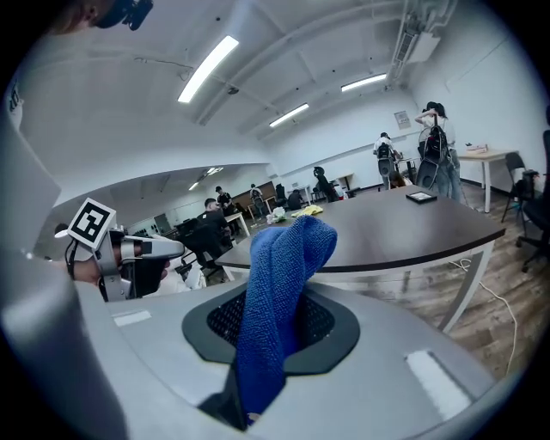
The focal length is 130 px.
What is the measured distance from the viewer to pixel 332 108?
346.5cm

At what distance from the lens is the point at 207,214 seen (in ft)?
6.199

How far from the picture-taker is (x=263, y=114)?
3522 millimetres

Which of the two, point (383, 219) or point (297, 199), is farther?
point (297, 199)

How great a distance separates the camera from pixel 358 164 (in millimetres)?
3706

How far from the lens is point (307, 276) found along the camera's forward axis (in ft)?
0.271

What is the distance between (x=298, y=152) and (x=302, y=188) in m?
1.409

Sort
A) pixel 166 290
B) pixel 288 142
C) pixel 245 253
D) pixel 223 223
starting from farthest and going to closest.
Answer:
pixel 288 142
pixel 223 223
pixel 166 290
pixel 245 253

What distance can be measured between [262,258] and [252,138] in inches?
211.88

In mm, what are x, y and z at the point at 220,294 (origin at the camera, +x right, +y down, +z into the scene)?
(-34, 48, 69)

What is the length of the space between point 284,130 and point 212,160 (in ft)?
10.221

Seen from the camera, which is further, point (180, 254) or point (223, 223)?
point (223, 223)

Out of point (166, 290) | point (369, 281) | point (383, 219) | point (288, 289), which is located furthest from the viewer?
point (369, 281)

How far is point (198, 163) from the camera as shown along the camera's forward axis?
9.310 ft

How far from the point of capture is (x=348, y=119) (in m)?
3.352

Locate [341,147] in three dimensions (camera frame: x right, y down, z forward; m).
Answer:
(2.238, -2.322, 3.806)

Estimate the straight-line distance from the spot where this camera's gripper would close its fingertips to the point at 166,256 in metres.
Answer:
0.185

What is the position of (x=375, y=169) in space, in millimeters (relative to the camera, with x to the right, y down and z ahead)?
(3232, -1503, 3465)

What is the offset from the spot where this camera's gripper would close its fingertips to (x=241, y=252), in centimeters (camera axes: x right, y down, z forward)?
(-17.8, 14.3, 56.9)

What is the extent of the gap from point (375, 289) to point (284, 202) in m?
4.409

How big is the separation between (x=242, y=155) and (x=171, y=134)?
2.259 m

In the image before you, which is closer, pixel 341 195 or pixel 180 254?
pixel 180 254

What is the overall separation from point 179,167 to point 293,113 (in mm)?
3255

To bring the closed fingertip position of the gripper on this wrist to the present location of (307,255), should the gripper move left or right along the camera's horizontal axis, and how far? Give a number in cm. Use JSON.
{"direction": "right", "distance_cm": 2.9}

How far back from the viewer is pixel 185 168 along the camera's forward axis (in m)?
2.558

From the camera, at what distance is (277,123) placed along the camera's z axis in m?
3.404

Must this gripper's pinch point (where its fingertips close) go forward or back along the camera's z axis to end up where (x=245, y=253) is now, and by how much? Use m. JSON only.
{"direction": "forward", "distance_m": 0.542}
